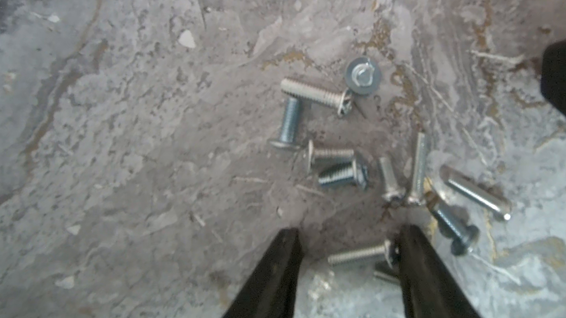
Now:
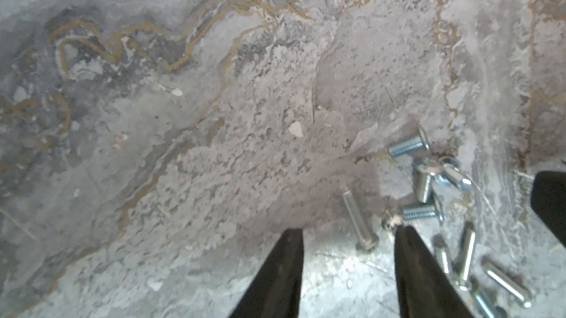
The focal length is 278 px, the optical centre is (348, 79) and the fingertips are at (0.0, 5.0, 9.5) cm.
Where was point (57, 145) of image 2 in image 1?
out of view
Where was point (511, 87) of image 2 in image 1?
out of view
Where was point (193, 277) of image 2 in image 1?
[109, 217]
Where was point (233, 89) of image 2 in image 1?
[110, 4]
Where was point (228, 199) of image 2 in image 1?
[129, 129]
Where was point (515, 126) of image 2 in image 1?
out of view
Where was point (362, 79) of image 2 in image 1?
out of view
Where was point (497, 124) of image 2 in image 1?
out of view
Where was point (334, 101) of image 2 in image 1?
out of view
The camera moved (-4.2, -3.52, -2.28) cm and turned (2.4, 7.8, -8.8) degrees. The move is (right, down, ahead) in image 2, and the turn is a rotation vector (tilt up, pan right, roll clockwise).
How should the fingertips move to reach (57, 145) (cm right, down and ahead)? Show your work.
In image 1: out of view, so can't triangulate
Estimated depth ≈ 9.7 cm
Right of the camera ≈ -10.2 cm
Down from the camera ≈ 2.1 cm
Offset = (right, down, depth) − fingertips = (-10.2, 2.1, 9.7) − (0.0, 5.0, 9.5) = (-10.2, -2.9, 0.2) cm
Is that point where the fingertips would close? no
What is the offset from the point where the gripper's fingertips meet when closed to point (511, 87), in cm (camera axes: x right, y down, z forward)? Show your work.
In image 1: out of view, so can't triangulate
Estimated depth ≈ 11.5 cm
Right of the camera = (x − centre x) × depth / focal length = (511 − 348) × 11.5 / 278 = 6.7 cm
Down from the camera = (y − centre y) × depth / focal length = (87 − 79) × 11.5 / 278 = 0.3 cm
Offset = (right, down, depth) − fingertips = (6.7, 0.3, 11.5) − (0.0, 5.0, 9.5) = (6.7, -4.7, 2.0) cm
Is that point where the fingertips would close? no
